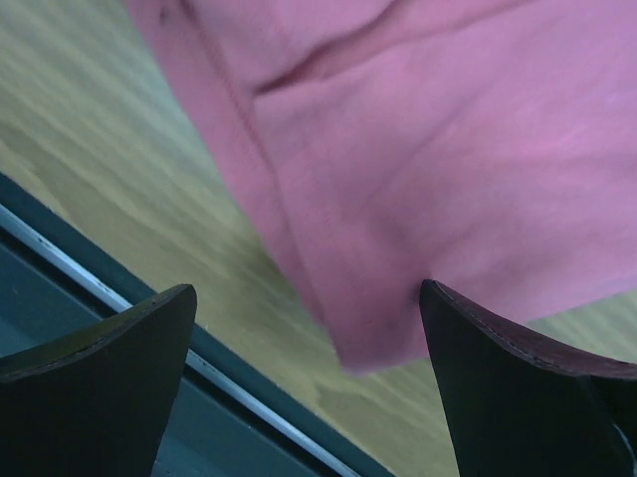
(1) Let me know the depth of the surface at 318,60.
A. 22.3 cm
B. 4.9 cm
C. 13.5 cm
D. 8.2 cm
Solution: C
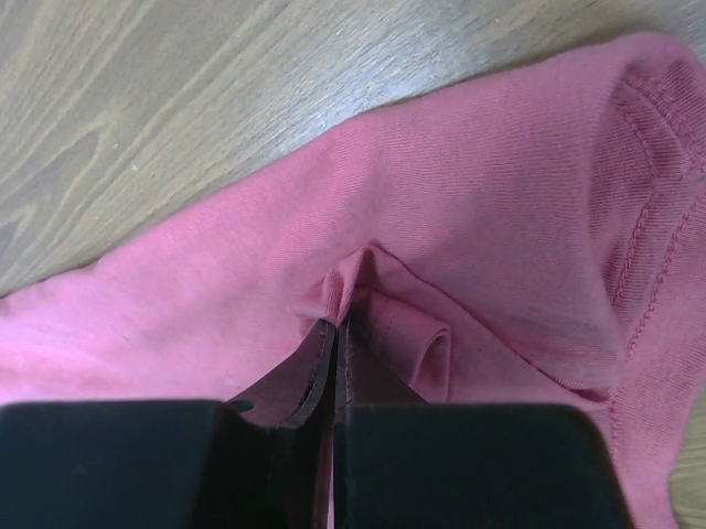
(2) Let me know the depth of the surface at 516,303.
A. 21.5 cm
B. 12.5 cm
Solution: B
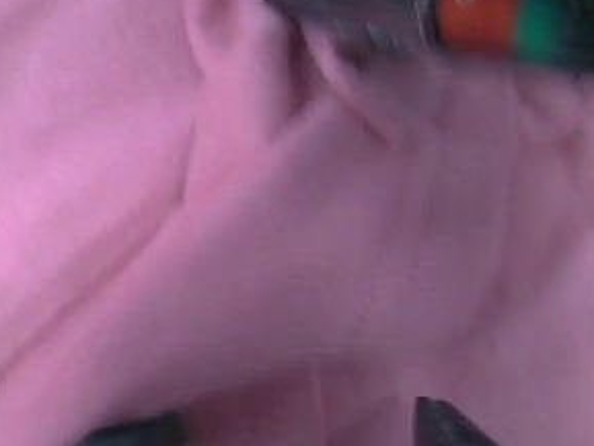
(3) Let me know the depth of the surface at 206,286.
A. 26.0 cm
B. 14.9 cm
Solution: B
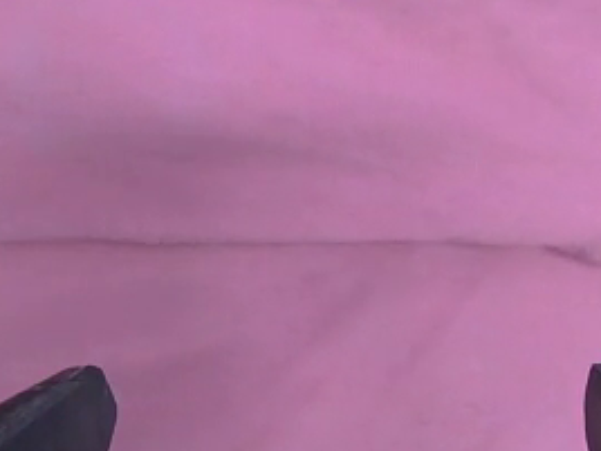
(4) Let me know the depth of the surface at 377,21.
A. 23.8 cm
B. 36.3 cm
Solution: A
